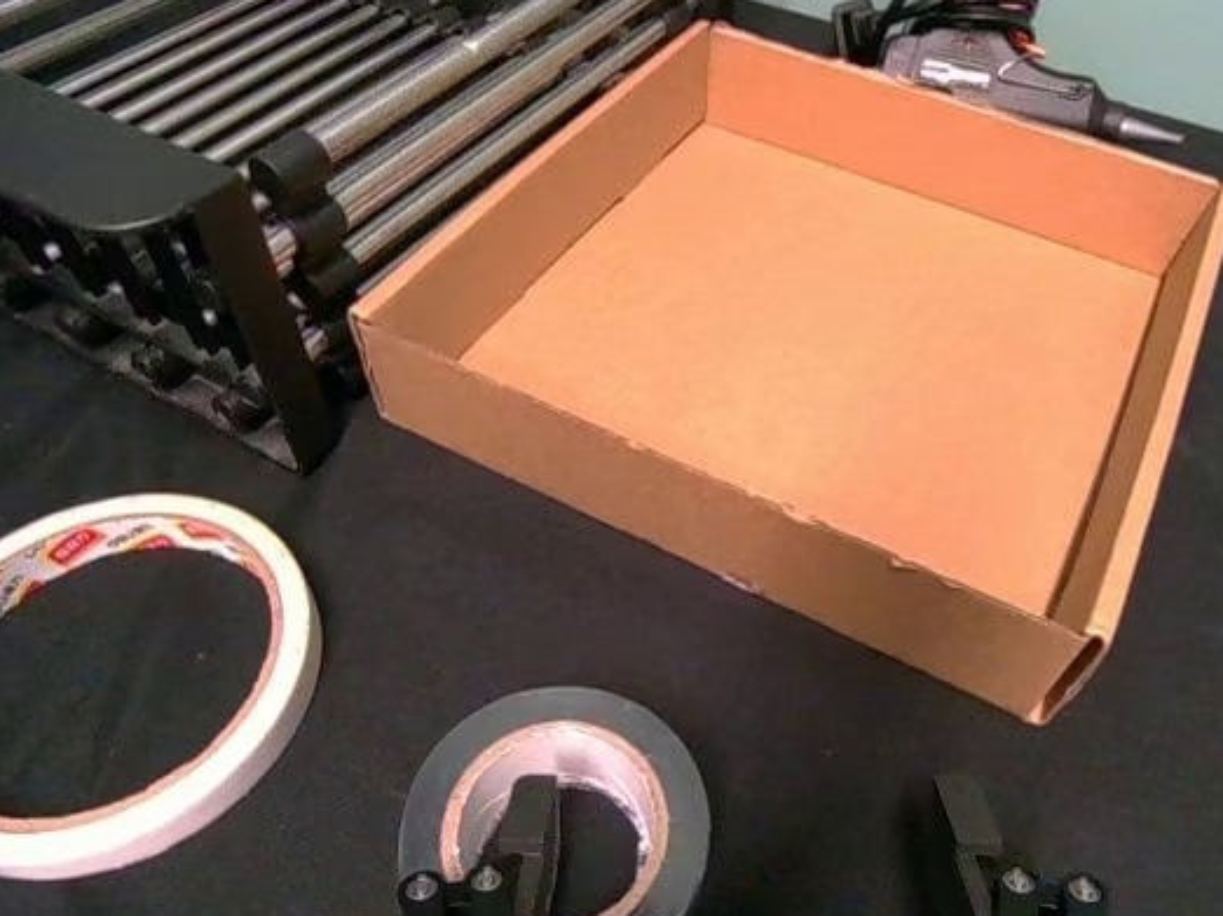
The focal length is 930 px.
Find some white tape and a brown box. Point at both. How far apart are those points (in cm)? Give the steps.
White tape: at (137, 828), depth ≈ 18.4 cm
Brown box: at (839, 331), depth ≈ 30.0 cm
Gap in the image plane ≈ 20.0 cm
Depth gap = 30.0 - 18.4 = 11.6 cm
Total distance = √(gap in the image plane² + depth gap²) = √(20.0² + 11.6²) = 23.1 cm
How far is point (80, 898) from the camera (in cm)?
18.4
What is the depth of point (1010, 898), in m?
0.154
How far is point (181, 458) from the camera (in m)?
0.255
